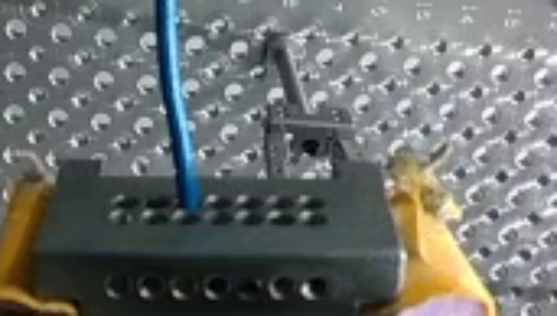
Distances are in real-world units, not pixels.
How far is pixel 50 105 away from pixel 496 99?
8.52 inches

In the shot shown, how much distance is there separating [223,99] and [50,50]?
0.281 feet

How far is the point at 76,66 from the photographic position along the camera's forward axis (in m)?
0.464

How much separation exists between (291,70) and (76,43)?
10.3cm

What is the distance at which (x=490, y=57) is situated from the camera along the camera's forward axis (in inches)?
18.68

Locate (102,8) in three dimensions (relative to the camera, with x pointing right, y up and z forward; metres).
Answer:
(-0.082, 0.070, 0.455)

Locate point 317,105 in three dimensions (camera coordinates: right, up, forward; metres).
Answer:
(0.019, 0.025, 0.477)

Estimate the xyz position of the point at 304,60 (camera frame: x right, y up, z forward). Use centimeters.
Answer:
(1.2, 4.7, 47.0)

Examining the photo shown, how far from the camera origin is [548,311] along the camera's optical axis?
1.728 ft

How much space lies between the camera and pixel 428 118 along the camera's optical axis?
0.484 meters

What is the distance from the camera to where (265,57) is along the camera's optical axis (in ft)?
1.535

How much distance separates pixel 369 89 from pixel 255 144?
0.202ft

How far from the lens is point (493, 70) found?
47.8cm

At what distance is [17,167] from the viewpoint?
0.481 m

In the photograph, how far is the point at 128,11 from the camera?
45.7 cm

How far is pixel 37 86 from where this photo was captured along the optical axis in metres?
0.467
